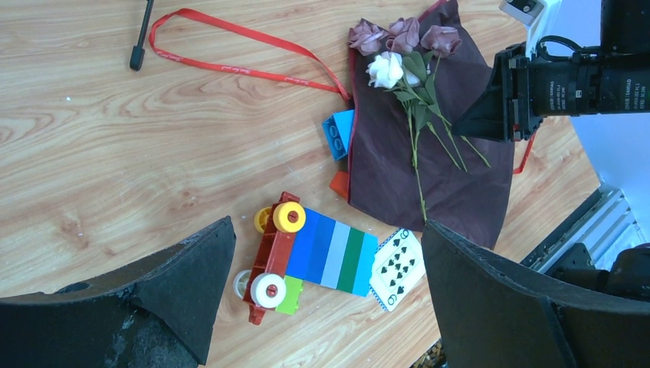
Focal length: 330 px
For alignment with the bright blue plastic toy block seen at column 337, row 126, what lateral step should the arm take? -> right 0.8 cm
For alignment with the bouquet, what lateral step should the arm take? -> right 8.1 cm
For alignment with the white card, what lateral step should the arm take? -> right 8.2 cm
what's the forward distance to the bright blue plastic toy block seen at column 337, row 126 from the fingertips along the approach axis -> approximately 20.1 cm
